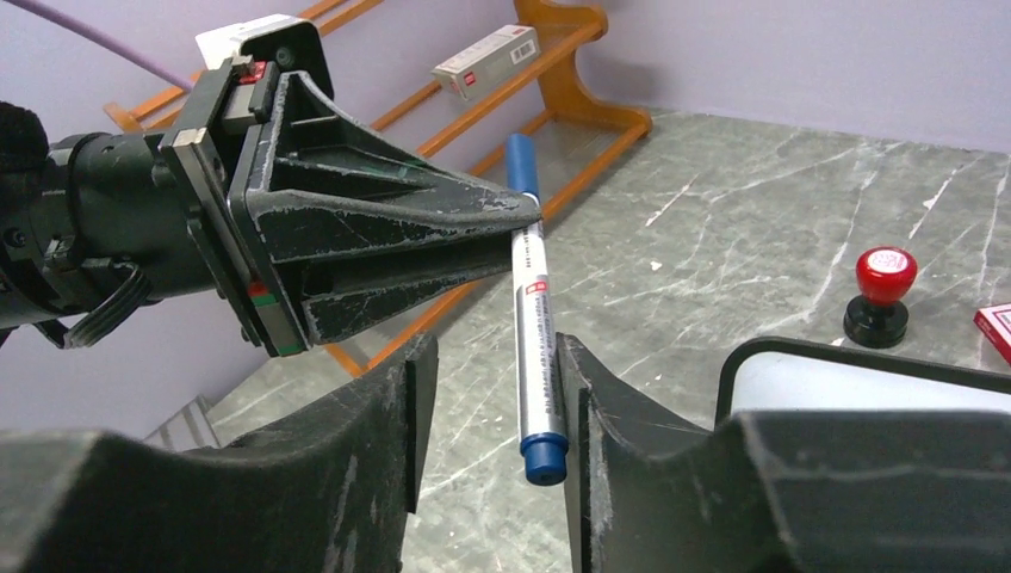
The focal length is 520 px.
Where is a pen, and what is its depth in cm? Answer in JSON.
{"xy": [538, 388], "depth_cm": 12.0}
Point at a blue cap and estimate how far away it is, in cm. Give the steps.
Pixel: (541, 447)
Edges: (544, 433), (544, 485)
Size in the image = 485 - 433 = 52 px
Real size ≈ 1.1 cm
Distance = focal length * real size / size in the image = 520 * 1.1 / 52 = 11.0 cm
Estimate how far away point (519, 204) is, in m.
0.163
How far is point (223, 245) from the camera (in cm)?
14.4
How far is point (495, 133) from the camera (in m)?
0.769
